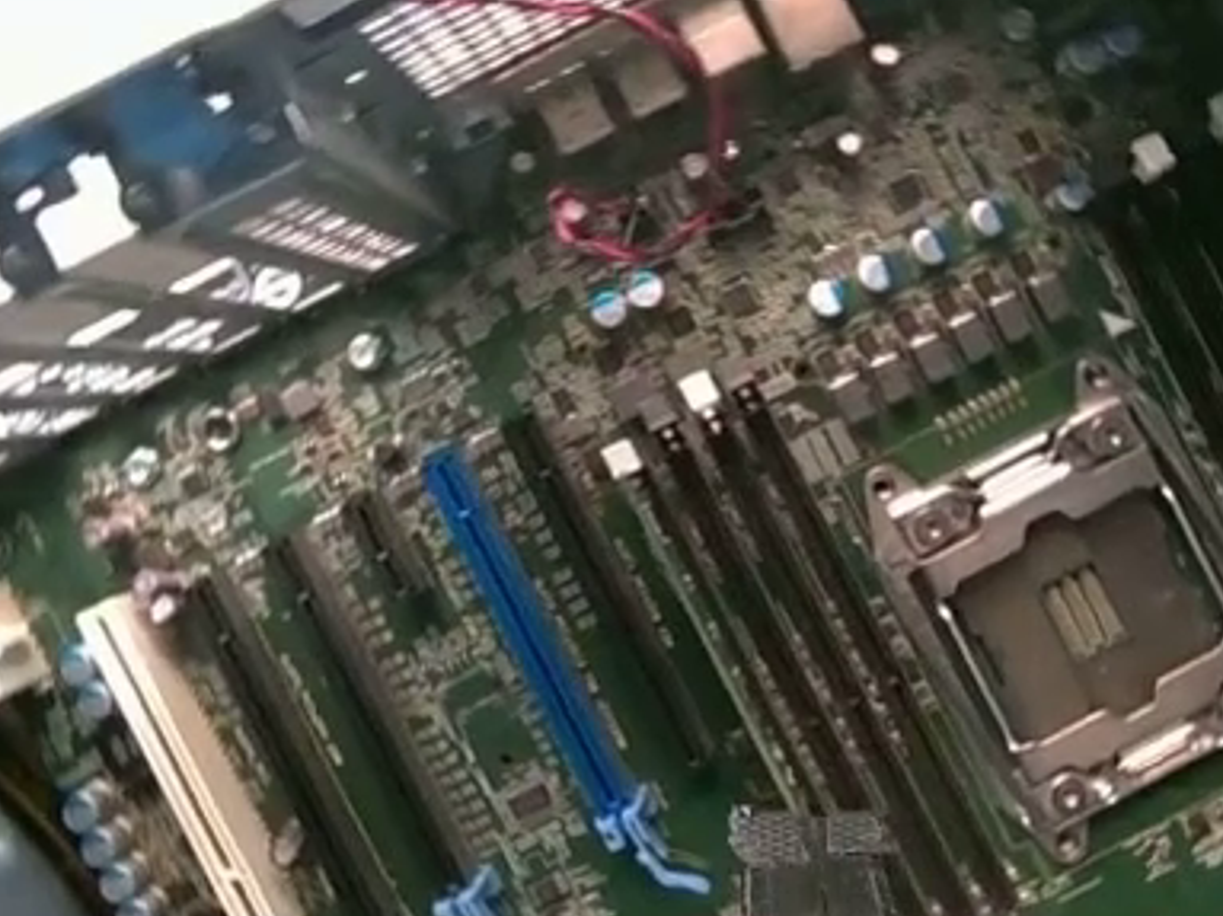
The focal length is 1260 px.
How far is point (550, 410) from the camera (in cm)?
29.4
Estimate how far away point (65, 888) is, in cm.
28.7
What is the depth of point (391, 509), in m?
0.293
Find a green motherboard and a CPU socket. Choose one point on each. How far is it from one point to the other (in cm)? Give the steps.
Green motherboard: at (643, 467), depth ≈ 29.0 cm
CPU socket: at (1096, 646), depth ≈ 29.4 cm
Difference across the image ≈ 11.4 cm
Depth difference = 29.4 - 29.0 = 0.4 cm
Distance = sqrt(difference across the image^2 + depth difference^2) = sqrt(11.4^2 + 0.4^2) = 11.4 cm
